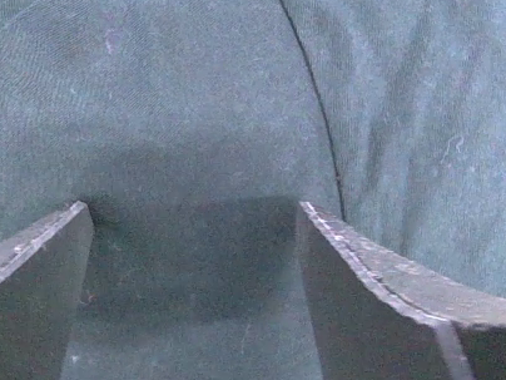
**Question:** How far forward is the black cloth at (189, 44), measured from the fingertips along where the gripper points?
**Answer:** 3.3 cm

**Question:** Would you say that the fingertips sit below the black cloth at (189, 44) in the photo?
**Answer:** yes

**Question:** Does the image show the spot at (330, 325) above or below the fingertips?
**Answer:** below

